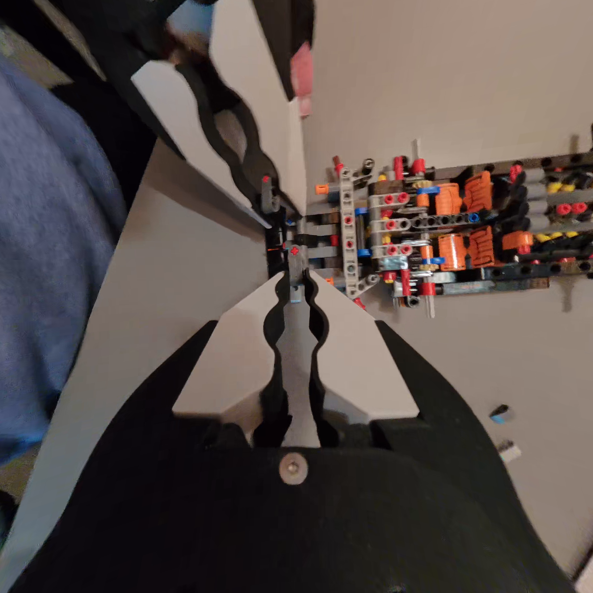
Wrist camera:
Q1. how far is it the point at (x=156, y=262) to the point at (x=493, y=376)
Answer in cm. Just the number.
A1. 28.7

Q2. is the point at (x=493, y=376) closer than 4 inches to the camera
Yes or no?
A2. No

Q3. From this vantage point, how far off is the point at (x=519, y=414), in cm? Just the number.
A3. 18.8

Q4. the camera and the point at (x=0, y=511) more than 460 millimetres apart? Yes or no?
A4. No

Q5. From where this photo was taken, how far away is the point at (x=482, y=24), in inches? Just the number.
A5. 6.8

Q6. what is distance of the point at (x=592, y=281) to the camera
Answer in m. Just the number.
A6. 0.176

